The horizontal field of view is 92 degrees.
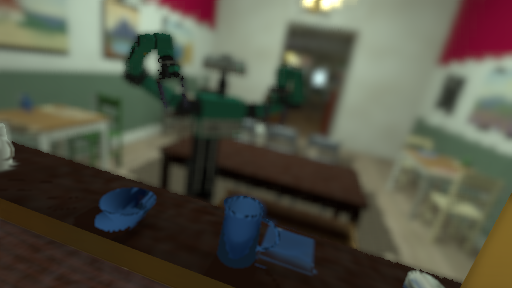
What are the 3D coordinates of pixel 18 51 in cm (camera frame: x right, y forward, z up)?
(-43.9, 45.6, 17.1)

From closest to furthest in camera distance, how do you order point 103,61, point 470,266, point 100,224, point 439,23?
point 439,23, point 470,266, point 103,61, point 100,224

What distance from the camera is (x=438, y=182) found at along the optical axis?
0.325 m

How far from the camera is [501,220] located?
0.321 metres

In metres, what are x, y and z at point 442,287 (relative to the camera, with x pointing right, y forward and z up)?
(0.271, 0.358, -0.209)

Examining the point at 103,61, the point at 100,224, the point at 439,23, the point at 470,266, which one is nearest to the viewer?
the point at 439,23

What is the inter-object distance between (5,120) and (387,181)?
2.388 feet

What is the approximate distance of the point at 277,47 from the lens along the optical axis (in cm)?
33.6

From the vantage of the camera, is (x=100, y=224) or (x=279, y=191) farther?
(x=100, y=224)

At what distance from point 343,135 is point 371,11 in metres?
0.156

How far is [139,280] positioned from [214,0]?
61.7 centimetres

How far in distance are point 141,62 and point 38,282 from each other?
54.1 cm

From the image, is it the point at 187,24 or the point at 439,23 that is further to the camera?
the point at 187,24

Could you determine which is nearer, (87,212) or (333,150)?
(333,150)

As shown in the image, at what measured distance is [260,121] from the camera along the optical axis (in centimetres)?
36.8

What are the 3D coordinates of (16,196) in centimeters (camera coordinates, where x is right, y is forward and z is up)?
(-54.6, 56.2, -12.0)

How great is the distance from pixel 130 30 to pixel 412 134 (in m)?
0.438

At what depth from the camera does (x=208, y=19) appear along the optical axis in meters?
0.351

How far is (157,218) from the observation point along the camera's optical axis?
1.536 ft

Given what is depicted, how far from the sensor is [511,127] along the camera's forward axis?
0.290m

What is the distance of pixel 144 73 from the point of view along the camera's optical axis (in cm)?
39.9

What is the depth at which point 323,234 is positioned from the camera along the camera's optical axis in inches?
15.23

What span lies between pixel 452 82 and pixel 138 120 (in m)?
0.457
